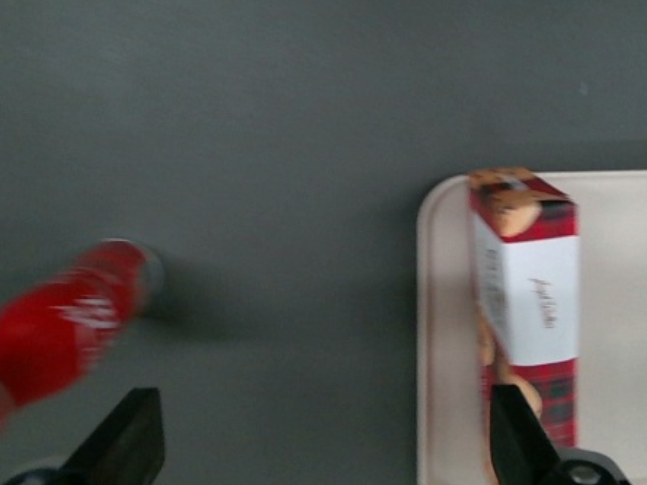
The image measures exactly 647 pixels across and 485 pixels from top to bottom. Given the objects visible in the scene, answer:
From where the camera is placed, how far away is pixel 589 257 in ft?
1.302

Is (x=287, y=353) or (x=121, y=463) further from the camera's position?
(x=287, y=353)

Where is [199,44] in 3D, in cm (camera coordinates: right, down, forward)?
(-8.1, -13.0, 36.8)

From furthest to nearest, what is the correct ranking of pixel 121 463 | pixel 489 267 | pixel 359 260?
1. pixel 359 260
2. pixel 489 267
3. pixel 121 463

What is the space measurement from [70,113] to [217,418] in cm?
24.3

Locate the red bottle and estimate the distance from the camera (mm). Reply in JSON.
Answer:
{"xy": [41, 346], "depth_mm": 277}

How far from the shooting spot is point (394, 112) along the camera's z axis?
37.8cm

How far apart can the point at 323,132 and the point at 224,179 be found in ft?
0.246

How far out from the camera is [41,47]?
370 millimetres

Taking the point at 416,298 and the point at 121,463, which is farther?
the point at 416,298

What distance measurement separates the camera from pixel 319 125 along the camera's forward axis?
15.01 inches

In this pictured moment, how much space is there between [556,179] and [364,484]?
0.278m

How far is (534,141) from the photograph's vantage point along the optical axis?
379 mm

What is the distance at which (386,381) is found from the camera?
43.1cm

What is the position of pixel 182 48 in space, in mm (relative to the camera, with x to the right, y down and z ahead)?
(-92, -127, 369)

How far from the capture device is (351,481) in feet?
1.487

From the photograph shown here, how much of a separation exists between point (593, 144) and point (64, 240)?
0.374m

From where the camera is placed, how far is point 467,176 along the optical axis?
0.377m
